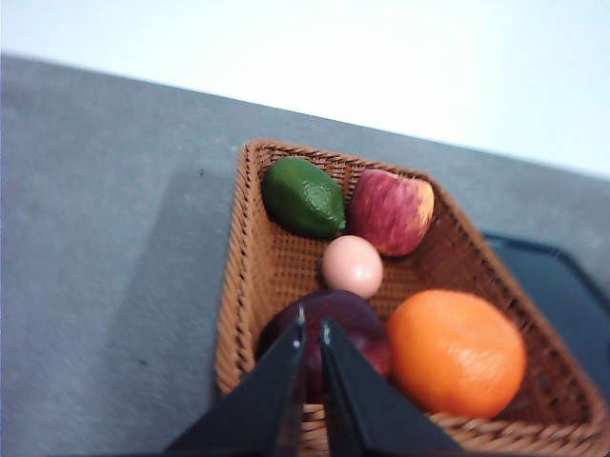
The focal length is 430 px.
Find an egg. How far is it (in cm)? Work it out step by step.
Position in the image: (354, 267)
Edge pixels: (323, 256), (383, 274)
Span in pixels = sqrt((383 - 323)**2 + (274 - 256)**2) = 63 px
Physical span ~ 4.5 cm
Distance from the camera = focal length * physical span / span in pixels = 430 * 4.5 / 63 = 30.7 cm
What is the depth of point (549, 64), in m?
0.72
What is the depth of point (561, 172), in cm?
81.2
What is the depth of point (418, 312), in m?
0.24
